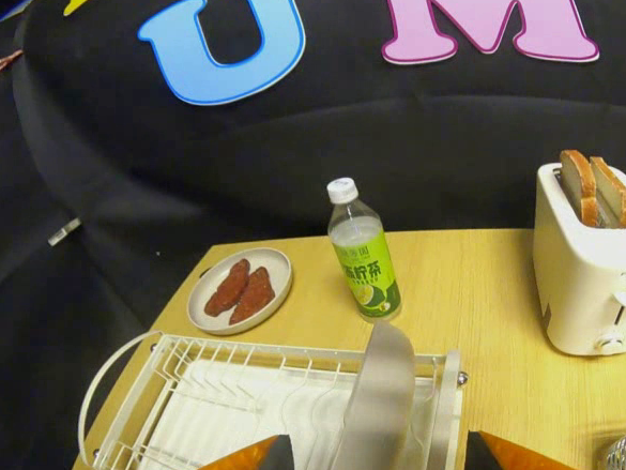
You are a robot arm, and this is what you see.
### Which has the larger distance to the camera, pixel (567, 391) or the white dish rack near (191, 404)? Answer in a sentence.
In this photo, of pixel (567, 391) and the white dish rack near (191, 404), the more distant one is the white dish rack near (191, 404).

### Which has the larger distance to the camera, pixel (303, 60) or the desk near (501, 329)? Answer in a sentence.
In this photo, of pixel (303, 60) and the desk near (501, 329), the more distant one is pixel (303, 60).

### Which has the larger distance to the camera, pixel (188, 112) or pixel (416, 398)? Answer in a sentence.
In this photo, of pixel (188, 112) and pixel (416, 398), the more distant one is pixel (188, 112).

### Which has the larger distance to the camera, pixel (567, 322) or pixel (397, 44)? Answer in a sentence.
In this photo, of pixel (567, 322) and pixel (397, 44), the more distant one is pixel (397, 44).

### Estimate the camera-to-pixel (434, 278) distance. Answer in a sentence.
In this image, the depth of pixel (434, 278) is roughly 47.3 cm.

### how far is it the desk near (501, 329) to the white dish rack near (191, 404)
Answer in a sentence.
The real-world distance between the desk near (501, 329) and the white dish rack near (191, 404) is approximately 42.0 cm.

